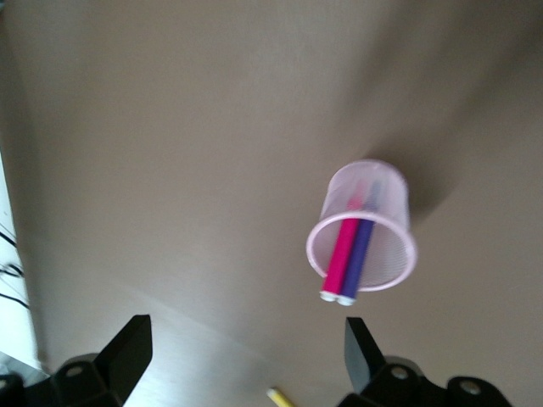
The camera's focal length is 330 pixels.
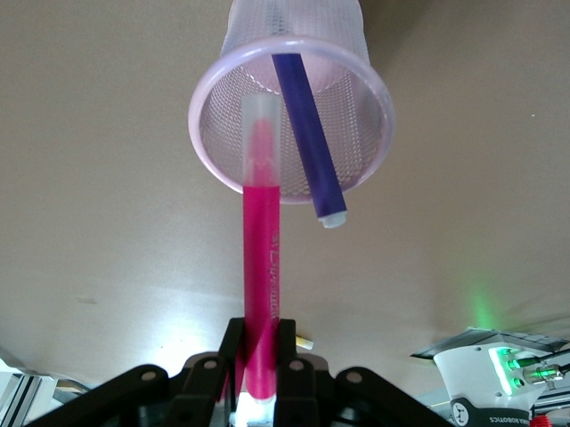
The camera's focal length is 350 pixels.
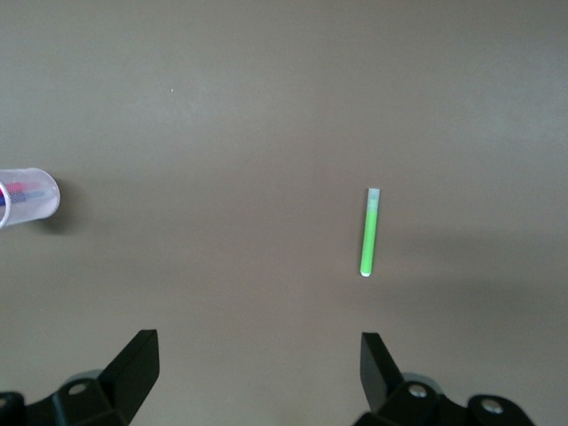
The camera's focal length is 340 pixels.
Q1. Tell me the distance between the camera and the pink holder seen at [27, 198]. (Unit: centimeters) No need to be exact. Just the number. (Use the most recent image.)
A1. 48

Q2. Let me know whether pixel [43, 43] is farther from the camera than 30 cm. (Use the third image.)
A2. yes

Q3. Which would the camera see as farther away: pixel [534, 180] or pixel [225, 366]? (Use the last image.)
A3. pixel [225, 366]

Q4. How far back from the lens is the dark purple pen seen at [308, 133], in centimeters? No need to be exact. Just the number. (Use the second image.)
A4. 12

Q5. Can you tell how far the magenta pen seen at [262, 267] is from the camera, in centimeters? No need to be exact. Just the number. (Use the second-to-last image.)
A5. 12

